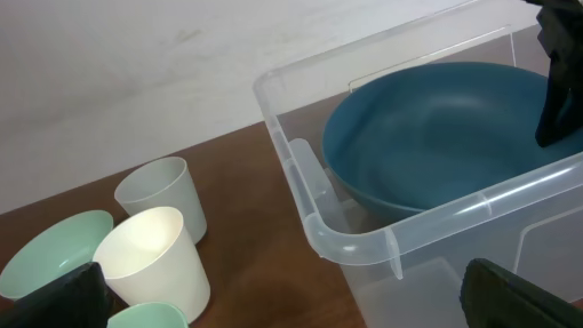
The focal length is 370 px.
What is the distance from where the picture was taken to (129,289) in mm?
269

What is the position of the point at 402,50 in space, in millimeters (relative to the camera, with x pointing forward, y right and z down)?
(390, 118, -120)

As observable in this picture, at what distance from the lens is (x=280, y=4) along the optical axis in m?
0.54

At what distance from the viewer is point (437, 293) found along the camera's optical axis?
190mm

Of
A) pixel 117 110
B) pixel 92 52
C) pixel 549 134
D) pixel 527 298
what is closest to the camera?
pixel 527 298

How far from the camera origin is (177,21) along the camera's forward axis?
528 millimetres

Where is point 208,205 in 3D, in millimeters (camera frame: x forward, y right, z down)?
(465, -103, 51)

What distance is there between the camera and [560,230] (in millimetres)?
188

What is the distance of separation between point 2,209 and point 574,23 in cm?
79.1

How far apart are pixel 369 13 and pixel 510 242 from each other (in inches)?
18.87

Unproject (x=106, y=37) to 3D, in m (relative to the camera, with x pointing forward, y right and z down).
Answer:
(0.522, -0.265, -0.182)

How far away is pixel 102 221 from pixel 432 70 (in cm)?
40.2

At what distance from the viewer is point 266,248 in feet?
1.22

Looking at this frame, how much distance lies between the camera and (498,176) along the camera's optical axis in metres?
0.32

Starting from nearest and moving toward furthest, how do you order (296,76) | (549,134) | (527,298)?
(527,298)
(549,134)
(296,76)

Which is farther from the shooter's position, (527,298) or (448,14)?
(448,14)

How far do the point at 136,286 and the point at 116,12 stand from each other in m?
0.41

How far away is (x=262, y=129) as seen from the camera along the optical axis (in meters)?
0.60

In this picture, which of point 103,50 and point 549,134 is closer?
point 549,134

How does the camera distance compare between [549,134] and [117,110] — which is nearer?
[549,134]

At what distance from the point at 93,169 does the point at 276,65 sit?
1.142 feet

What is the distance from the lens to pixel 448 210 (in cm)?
14.8
